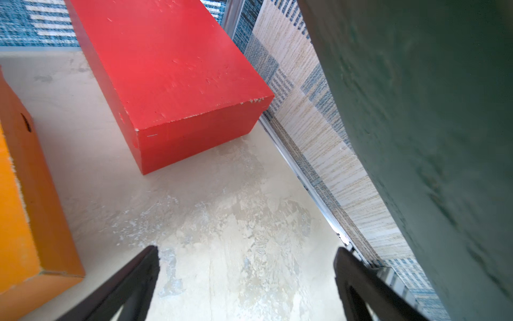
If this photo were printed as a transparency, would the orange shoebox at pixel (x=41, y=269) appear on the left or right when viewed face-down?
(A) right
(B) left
(A)
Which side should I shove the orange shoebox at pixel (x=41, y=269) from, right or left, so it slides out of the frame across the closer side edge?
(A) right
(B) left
(A)
